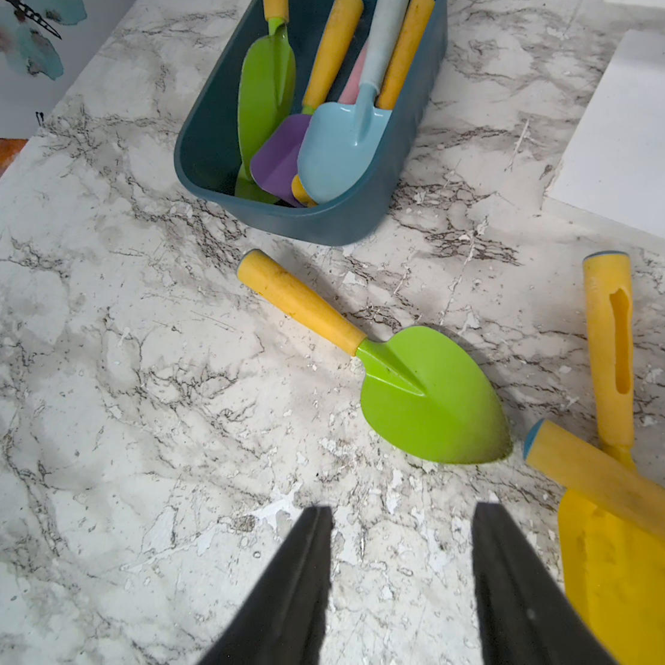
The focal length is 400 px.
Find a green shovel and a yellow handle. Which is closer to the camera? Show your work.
Green shovel: pixel (270, 61), depth ≈ 31.0 cm
Yellow handle: pixel (262, 273), depth ≈ 27.6 cm
Comparison: 27.6 < 31.0
Answer: yellow handle
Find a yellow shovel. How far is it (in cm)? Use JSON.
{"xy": [642, 593], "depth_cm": 19.8}
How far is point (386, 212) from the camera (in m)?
0.32
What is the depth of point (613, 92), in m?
0.29
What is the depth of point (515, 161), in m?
0.30
